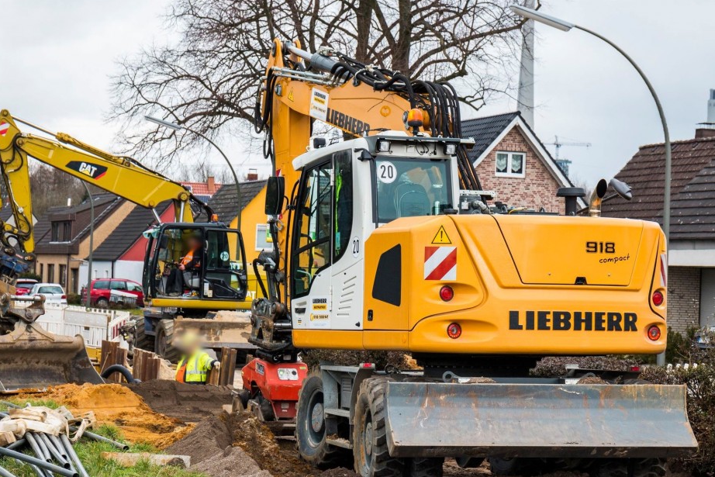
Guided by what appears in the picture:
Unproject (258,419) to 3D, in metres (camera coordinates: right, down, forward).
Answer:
(-1.11, 2.03, 11.51)

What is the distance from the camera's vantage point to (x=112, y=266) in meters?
61.9

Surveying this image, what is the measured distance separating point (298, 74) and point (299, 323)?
369 cm

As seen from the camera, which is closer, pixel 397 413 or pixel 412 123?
pixel 397 413

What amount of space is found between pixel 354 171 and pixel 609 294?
2.39 meters

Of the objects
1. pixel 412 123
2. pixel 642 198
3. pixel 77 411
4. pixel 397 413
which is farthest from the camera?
pixel 642 198

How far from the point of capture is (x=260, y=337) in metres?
11.7

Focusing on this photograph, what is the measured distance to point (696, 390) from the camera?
994 cm

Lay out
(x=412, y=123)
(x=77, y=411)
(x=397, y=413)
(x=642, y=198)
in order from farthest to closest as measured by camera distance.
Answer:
(x=642, y=198) > (x=77, y=411) > (x=412, y=123) > (x=397, y=413)

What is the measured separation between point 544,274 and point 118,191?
46.4 feet

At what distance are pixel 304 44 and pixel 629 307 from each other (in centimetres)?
2072

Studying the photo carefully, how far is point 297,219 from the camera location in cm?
1028

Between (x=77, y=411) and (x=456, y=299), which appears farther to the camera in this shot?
(x=77, y=411)

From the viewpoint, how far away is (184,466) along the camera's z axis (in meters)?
8.61

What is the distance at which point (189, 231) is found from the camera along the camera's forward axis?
69.4 feet

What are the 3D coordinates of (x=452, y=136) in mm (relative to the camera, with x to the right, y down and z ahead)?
(973, -1049, 10519)

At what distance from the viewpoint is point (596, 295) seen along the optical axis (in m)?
8.29

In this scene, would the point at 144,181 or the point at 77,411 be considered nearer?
the point at 77,411

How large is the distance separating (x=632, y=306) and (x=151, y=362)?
1069cm

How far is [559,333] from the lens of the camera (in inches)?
321

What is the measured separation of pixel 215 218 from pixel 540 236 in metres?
14.4

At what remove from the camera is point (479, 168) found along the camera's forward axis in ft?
113

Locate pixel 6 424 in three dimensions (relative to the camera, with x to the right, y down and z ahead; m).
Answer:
(-2.86, 1.52, 8.34)
